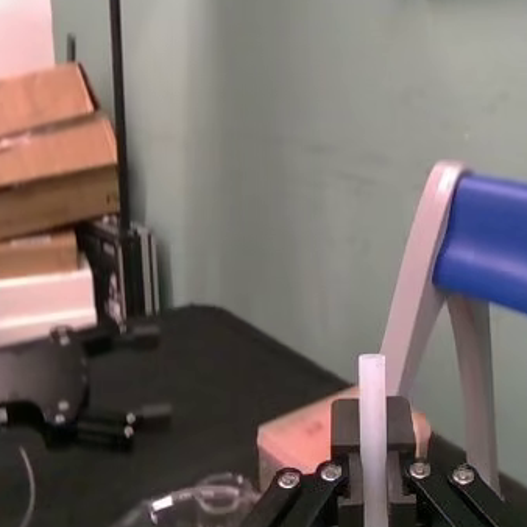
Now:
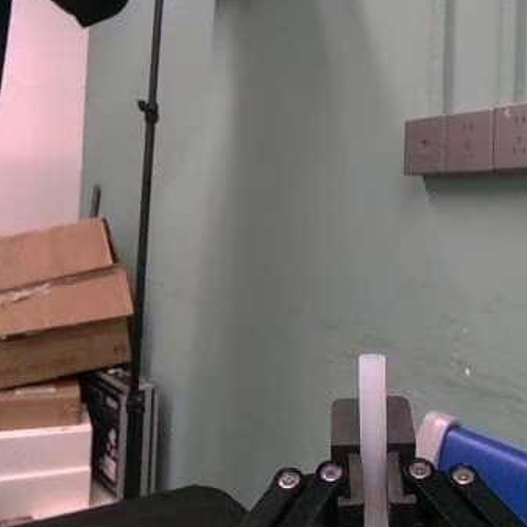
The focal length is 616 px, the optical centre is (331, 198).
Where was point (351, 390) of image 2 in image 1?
[348, 210]
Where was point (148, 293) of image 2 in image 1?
[132, 137]
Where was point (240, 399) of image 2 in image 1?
[236, 234]
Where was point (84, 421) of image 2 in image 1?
[84, 268]
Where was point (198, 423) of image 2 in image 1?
[197, 261]
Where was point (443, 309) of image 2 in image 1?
[443, 114]
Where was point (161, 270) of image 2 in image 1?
[145, 114]
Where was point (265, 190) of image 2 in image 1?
[247, 11]
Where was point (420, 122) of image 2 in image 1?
out of view
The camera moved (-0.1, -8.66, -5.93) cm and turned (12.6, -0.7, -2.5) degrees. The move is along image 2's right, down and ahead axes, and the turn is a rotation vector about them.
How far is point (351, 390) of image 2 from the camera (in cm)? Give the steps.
Match in image 1: (348, 210)
Lens distortion: small
Corrected for the turn = (348, 210) rotated by (-12.6, 0.7, 2.5) degrees = (353, 349)
Parallax in y = 349 - 390 = -41 px
Pixels from centre = 349 - 198 = 151 px
Depth = (focal length * move down - pixels from centre * move ahead) / parallax = (616 * (-8.66) - 151 * (-5.93)) / (-41) = (-5334.56 - (-895.43)) / (-41) = -4439.13 / (-41) = 108.3 cm
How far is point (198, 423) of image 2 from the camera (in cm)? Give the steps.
Match in image 1: (197, 261)
Lens distortion: small
Corrected for the turn = (197, 261) rotated by (-12.6, 0.7, 2.5) degrees = (193, 397)
Parallax in y = 397 - 423 = -26 px
Pixels from centre = 397 - 198 = 199 px
Depth = (focal length * move down - pixels from centre * move ahead) / parallax = (616 * (-8.66) - 199 * (-5.93)) / (-26) = (-5334.56 - (-1180.07)) / (-26) = -4154.49 / (-26) = 159.8 cm
